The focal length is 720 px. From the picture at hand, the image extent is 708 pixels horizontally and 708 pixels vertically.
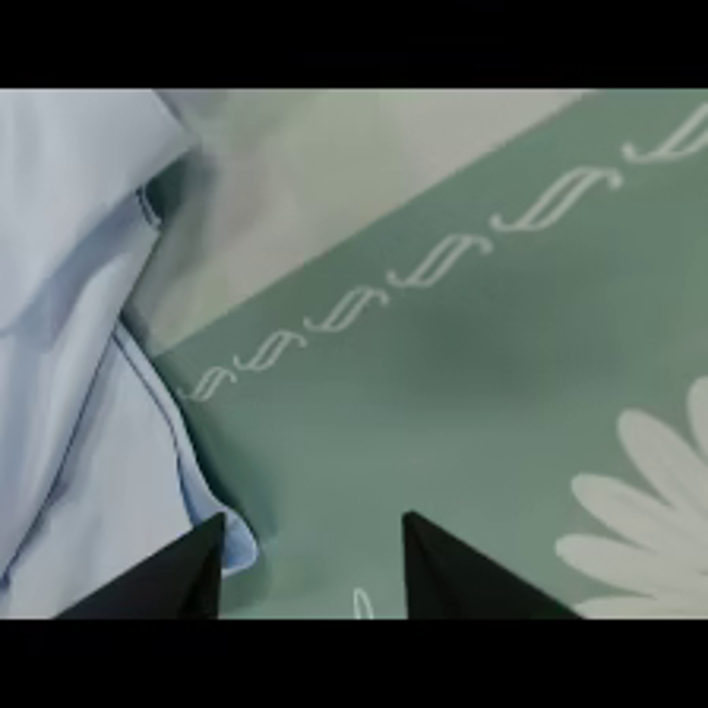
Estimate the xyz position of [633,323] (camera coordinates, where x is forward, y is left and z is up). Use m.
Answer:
(0.180, -0.081, 0.017)

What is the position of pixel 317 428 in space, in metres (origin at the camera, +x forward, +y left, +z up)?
(0.247, -0.003, -0.012)

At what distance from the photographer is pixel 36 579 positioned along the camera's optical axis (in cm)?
35.2

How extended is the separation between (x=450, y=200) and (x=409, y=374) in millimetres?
53

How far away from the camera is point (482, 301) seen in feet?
0.660

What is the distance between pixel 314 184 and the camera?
22.3 cm

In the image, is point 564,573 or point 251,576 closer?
point 564,573

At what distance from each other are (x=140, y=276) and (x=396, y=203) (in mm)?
115

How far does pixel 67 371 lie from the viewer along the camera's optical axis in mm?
302

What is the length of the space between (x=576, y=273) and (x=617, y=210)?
18mm

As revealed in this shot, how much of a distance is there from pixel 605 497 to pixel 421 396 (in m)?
0.059

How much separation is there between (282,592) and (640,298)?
0.169 m

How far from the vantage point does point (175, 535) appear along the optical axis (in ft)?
0.956

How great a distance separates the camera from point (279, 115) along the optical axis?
0.223 meters

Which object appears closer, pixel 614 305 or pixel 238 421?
pixel 614 305

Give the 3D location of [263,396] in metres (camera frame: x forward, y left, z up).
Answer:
(0.258, 0.016, -0.001)

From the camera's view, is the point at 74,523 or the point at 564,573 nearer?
the point at 564,573

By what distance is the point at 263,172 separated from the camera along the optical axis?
0.762ft

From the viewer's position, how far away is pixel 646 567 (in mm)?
193

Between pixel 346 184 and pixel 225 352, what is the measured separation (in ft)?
0.257

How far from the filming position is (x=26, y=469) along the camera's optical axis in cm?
33.2
